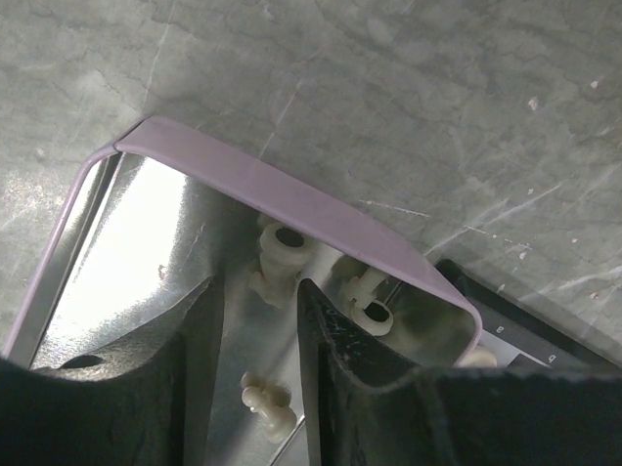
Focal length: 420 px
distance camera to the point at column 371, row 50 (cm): 14
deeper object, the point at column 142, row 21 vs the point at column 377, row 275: point at column 377, row 275
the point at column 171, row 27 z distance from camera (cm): 12
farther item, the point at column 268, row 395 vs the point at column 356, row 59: point at column 268, row 395
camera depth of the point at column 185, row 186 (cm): 14
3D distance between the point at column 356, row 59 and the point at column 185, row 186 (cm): 7
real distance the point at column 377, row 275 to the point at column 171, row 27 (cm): 10
